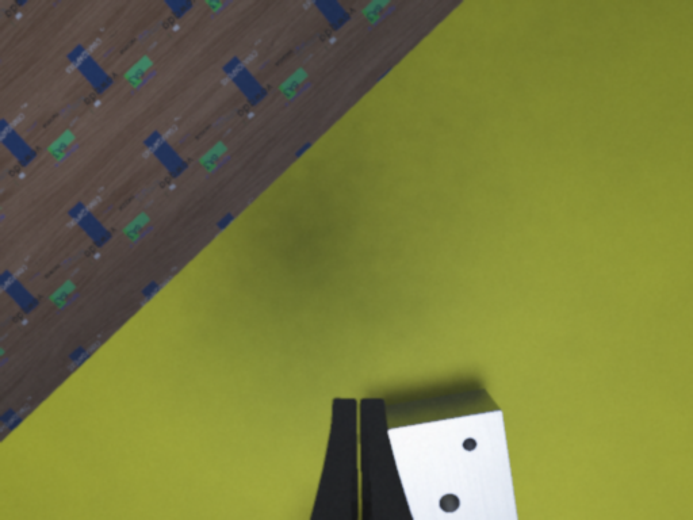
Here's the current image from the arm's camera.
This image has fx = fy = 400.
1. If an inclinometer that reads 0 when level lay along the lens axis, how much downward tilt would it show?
83 deg
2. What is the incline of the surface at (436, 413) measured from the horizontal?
89 deg
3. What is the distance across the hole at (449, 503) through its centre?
1.1 centimeters
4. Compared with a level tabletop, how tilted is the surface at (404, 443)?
0 deg
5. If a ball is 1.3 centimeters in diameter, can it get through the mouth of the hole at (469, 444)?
nope
